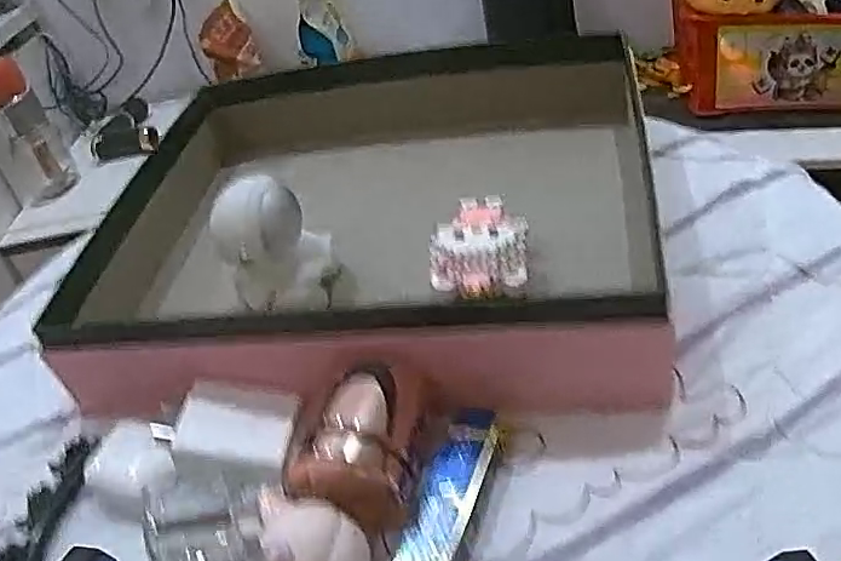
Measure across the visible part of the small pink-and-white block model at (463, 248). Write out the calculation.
Real span ≈ 4.5 cm
Edge pixels: (428, 250), (528, 246)
Span in the image = √((528 - 428)² + (250 - 246)²) = 100 px
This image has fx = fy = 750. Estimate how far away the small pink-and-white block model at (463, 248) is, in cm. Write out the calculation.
Distance = focal length · real span / span in the image = 750 · 4.5 / 100 = 33.8 cm
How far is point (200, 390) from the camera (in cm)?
30.8
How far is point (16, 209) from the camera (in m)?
1.148
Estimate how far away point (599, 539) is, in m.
0.250
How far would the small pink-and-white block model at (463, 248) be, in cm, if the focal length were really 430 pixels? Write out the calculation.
Distance = focal length · real span / span in the image = 430 · 4.5 / 100 = 19.4 cm
